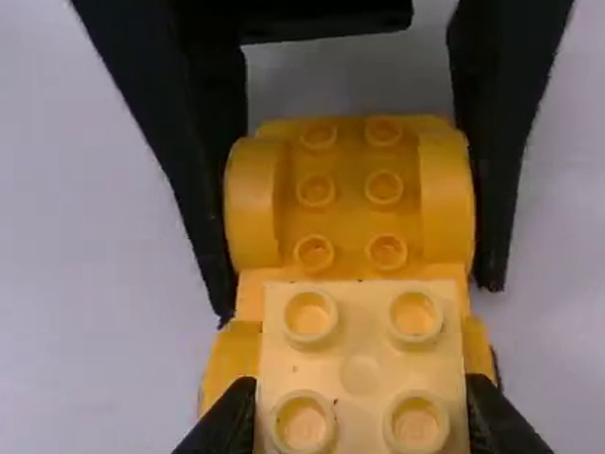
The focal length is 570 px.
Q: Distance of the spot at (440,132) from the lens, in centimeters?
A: 12.6
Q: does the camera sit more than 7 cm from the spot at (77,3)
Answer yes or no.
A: Yes.
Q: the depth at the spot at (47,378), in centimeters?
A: 15.5
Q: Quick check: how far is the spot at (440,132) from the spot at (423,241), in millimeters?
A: 25
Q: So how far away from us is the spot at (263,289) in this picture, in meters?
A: 0.124
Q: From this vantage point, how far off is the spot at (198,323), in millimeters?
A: 154
